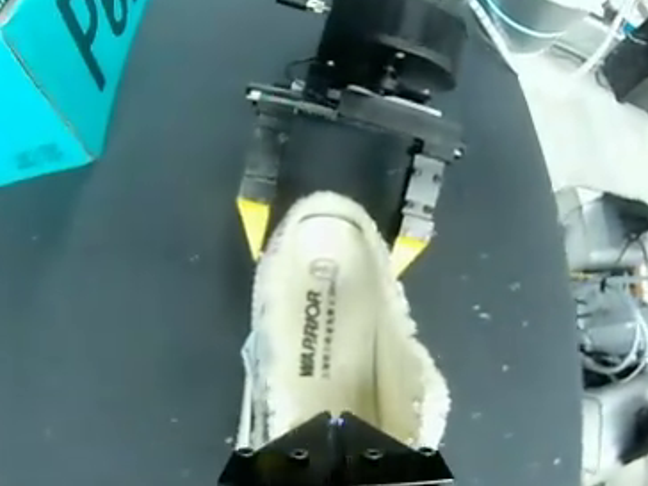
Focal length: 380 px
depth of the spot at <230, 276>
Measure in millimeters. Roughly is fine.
242 mm
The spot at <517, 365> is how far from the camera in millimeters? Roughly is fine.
255 mm
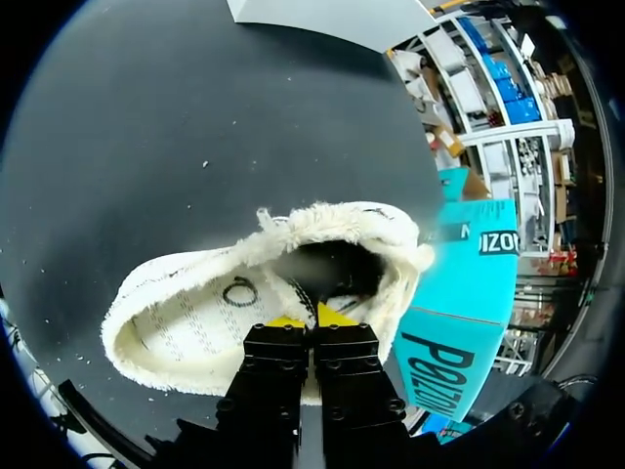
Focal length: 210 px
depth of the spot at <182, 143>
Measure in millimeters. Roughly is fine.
117 mm
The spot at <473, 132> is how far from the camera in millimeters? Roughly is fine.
1269 mm
